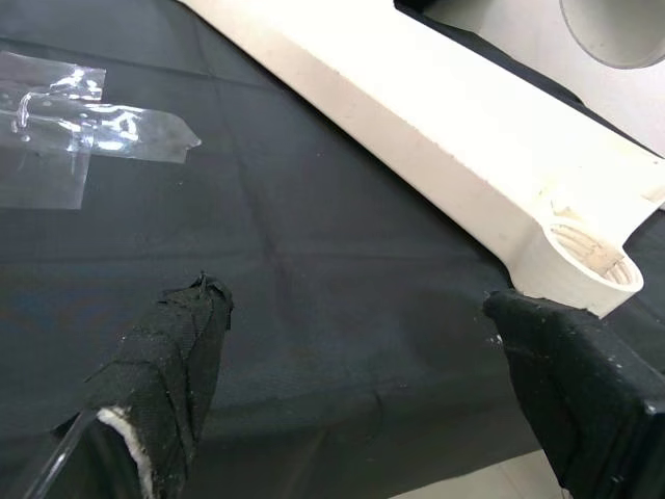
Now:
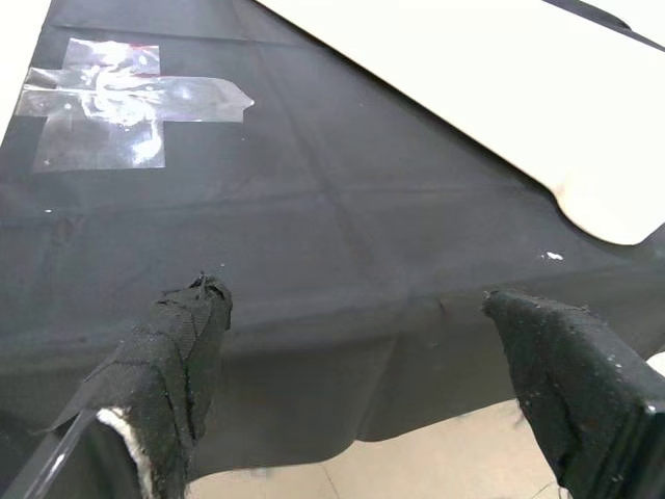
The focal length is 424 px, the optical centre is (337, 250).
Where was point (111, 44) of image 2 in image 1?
[49, 62]
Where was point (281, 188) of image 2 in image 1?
[213, 244]
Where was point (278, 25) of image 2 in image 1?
[243, 62]
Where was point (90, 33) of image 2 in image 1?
[28, 48]
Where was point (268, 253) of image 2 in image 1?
hidden
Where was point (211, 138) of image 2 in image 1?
[143, 180]
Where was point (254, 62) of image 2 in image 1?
[209, 99]
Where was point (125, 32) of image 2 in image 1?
[69, 52]
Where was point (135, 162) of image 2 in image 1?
[44, 201]
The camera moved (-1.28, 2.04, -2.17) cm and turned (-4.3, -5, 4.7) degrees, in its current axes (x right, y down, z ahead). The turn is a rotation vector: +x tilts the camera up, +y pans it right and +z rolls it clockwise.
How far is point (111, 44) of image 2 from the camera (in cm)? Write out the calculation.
Match in image 1: (49, 62)
Lens distortion: small
With the camera's turn undone = (49, 62) rotated by (4.3, 5, -4.7) degrees = (77, 57)
Disparity in x = 77 - 111 = -34 px
Pixels from centre = 77 - 337 = -260 px
Depth = (focal length · move right - pixels from centre · move ahead) / disparity = (424 · (-1.28) - (-260) · (-2.17)) / (-34) = (-542.72 - 564.2) / (-34) = -1106.92 / (-34) = 32.6 cm
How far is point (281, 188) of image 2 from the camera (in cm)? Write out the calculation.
Match in image 1: (213, 244)
Lens distortion: small
With the camera's turn undone = (213, 244) rotated by (4.3, 5, -4.7) degrees = (251, 221)
Disparity in y = 221 - 188 = 33 px
Pixels from centre = 221 - 250 = -29 px
Depth = (focal length · move down - pixels from centre · move ahead) / disparity = (424 · 2.04 - (-29) · (-2.17)) / 33 = (864.96 - 62.93) / 33 = 802.03 / 33 = 24.3 cm
